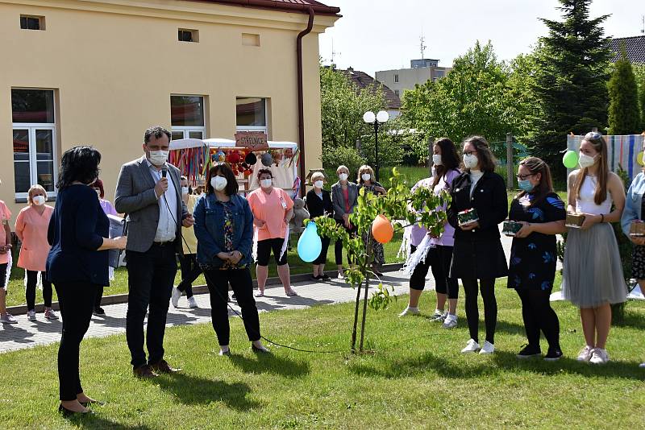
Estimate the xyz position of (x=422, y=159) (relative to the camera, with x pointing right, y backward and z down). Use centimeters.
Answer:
(593, -4906, -326)

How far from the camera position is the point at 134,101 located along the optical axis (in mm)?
19672

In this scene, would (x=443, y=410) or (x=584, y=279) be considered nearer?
(x=443, y=410)

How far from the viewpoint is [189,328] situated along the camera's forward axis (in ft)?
32.8

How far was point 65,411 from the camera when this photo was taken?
6215mm

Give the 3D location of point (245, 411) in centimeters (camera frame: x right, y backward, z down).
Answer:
(-57, -616, 146)

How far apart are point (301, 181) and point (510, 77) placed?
45373 mm

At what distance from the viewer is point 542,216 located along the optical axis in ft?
23.7

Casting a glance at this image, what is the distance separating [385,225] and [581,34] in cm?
3347

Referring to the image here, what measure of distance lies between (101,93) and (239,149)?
401 centimetres

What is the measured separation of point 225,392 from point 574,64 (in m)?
33.9

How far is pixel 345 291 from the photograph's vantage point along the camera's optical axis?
1367 centimetres

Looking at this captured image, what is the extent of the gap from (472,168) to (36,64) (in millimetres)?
13193

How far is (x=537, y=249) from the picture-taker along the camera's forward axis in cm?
726

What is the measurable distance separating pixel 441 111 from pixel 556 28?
11858 millimetres

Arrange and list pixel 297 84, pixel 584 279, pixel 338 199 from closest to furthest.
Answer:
pixel 584 279 < pixel 338 199 < pixel 297 84

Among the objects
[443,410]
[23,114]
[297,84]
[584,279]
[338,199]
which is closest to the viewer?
[443,410]

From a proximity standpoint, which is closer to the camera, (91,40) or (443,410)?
(443,410)

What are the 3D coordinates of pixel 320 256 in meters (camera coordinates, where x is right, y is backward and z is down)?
(-0.04, -15.04, 0.75)

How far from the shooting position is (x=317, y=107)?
22.9 m

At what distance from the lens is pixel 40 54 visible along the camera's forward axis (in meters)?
18.1

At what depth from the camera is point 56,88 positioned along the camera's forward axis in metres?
18.5

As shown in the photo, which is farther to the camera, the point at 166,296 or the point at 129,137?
the point at 129,137
